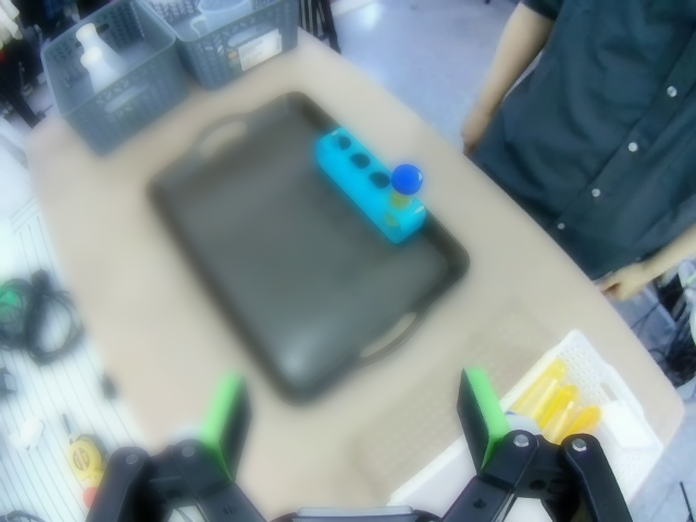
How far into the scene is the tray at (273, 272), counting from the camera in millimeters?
494mm
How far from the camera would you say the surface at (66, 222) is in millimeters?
530mm
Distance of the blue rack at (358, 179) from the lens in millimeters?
483mm
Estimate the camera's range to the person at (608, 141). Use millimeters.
449mm
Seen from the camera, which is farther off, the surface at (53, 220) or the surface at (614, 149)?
The surface at (53, 220)
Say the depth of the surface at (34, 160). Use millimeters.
580mm
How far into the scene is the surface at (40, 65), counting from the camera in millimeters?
1832mm
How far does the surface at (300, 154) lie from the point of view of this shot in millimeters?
562mm
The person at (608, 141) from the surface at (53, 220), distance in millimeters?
870mm
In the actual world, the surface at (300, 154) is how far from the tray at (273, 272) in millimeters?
187mm
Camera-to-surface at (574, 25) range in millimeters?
401mm
